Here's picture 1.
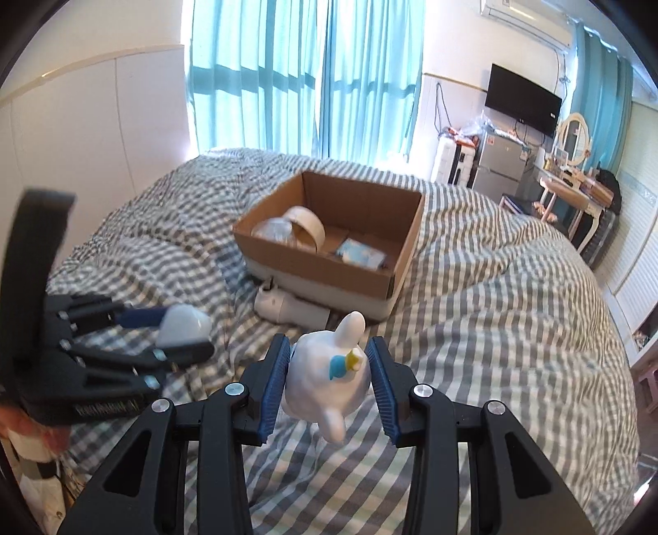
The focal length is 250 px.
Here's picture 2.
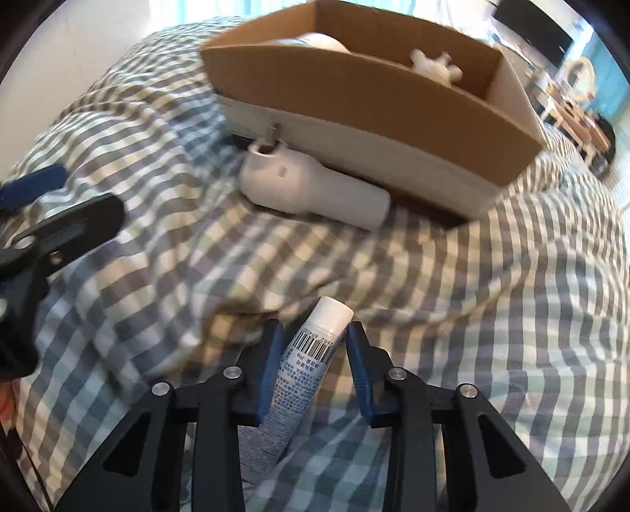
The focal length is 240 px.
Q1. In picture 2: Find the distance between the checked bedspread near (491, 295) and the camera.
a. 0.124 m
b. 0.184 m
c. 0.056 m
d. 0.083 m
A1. a. 0.124 m

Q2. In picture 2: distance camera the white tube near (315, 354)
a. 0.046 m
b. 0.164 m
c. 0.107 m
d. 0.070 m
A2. c. 0.107 m

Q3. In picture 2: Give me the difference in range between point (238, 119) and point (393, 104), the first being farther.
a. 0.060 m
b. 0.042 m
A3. a. 0.060 m

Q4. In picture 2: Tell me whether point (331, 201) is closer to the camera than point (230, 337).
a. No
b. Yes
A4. a. No

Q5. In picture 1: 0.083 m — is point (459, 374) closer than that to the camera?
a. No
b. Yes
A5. a. No

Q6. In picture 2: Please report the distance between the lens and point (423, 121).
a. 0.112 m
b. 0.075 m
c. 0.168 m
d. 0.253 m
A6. a. 0.112 m

